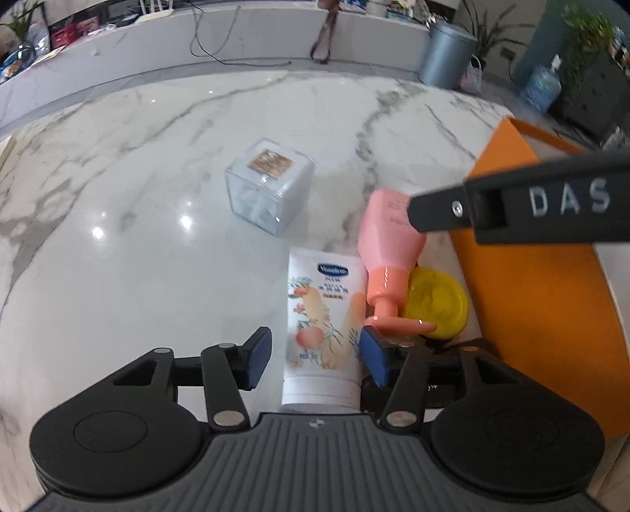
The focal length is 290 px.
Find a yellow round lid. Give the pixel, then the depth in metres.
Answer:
[437, 303], 0.187 metres

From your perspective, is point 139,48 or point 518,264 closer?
point 518,264

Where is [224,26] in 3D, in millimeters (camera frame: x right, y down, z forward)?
(-458, -1179, 1060)

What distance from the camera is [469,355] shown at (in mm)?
86

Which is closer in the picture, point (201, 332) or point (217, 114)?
point (201, 332)

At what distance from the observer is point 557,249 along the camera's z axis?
4.97 inches

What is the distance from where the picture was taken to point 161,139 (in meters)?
0.268

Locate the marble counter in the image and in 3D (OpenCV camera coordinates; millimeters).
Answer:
(137, 276), at (-132, 10, 189)

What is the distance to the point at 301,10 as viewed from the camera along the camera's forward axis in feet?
3.504

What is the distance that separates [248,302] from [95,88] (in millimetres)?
1796

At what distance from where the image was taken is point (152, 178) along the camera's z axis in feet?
0.781

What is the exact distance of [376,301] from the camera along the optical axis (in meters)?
0.177

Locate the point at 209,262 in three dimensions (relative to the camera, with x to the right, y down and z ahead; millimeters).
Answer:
(-77, 0, 203)

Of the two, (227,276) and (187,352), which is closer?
(187,352)

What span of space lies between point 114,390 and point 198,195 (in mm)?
200

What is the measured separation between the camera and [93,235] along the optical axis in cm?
20.0

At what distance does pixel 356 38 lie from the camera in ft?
4.092

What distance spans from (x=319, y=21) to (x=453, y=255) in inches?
60.25

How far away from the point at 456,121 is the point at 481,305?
0.311 metres
